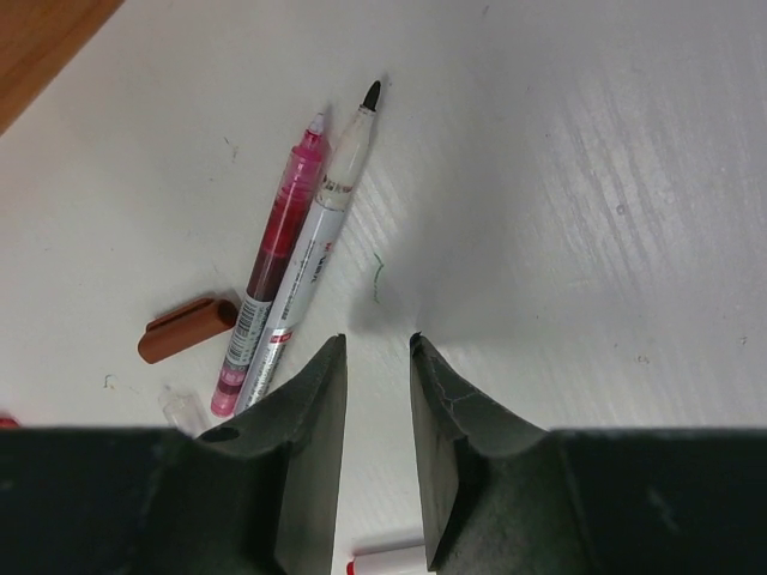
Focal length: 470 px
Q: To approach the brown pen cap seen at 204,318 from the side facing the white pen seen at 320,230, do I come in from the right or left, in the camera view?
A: Right.
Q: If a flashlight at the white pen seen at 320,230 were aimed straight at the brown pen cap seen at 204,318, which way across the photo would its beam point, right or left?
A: Left.
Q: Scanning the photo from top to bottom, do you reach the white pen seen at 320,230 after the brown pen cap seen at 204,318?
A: No.
